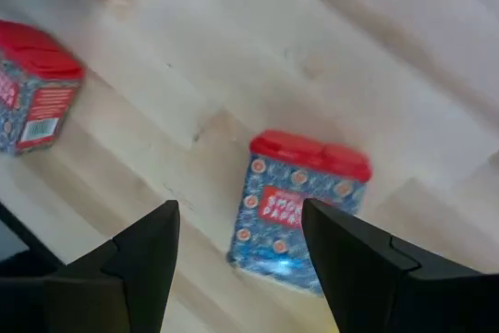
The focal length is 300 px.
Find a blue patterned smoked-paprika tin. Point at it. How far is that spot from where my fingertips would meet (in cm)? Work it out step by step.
Where the fingertips would meet: pixel (248, 216), depth ~ 10.9 cm
Blue patterned smoked-paprika tin: pixel (24, 74), depth ~ 20.6 cm
Ahead = object depth - fingertip depth = 20.6 - 10.9 = 9.7 cm
Right of the fingertips ~ -14.5 cm
Down from the fingertips ~ -8.1 cm
Distance = sqrt(ahead**2 + right**2 + down**2) = sqrt(9.7**2 + (-14.5)**2 + (-8.1)**2) = 19.2 cm
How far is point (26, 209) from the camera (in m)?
0.31
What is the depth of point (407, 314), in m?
0.06
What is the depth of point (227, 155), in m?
0.22
